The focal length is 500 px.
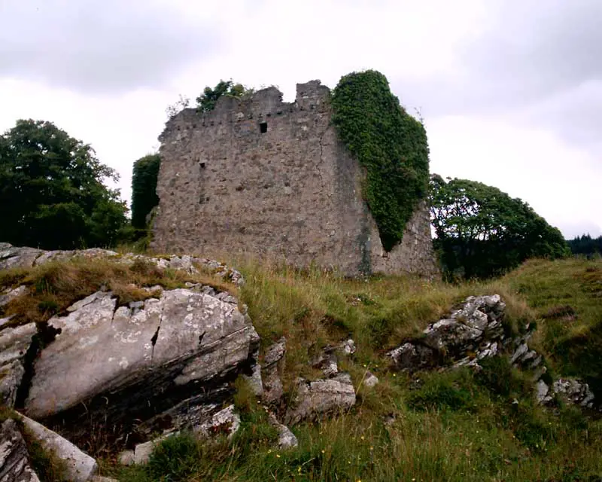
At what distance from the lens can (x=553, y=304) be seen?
11.9m

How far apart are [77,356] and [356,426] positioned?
11.1 feet

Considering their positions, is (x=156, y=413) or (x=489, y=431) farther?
(x=489, y=431)

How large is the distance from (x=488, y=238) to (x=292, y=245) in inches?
347

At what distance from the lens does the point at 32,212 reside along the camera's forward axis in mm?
15867

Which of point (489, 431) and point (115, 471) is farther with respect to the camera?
point (489, 431)

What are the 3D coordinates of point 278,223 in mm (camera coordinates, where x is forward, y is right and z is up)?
(14602, -645, 513)

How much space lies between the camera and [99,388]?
5230 millimetres

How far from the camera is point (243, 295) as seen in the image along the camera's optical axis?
7312 millimetres

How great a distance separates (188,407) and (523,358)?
20.8ft

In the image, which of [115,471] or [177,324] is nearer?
[115,471]

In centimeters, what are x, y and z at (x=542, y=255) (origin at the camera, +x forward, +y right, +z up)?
(1833, 879, -53)

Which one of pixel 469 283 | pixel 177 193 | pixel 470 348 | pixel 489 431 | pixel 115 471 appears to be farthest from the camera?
pixel 177 193

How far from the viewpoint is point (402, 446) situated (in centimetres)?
555

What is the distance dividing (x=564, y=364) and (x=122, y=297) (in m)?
8.33

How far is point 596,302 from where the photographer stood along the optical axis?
11.5 m

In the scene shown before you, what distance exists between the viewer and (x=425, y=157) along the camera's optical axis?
16.6 m

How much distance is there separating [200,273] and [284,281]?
189cm

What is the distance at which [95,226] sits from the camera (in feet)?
51.9

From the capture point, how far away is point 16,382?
4945 mm

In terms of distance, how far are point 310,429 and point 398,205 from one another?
9.92 m

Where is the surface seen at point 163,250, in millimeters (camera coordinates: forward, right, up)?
(16250, -4438, -304)

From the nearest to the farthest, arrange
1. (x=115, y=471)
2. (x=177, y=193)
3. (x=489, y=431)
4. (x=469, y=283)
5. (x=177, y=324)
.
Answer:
(x=115, y=471), (x=177, y=324), (x=489, y=431), (x=469, y=283), (x=177, y=193)
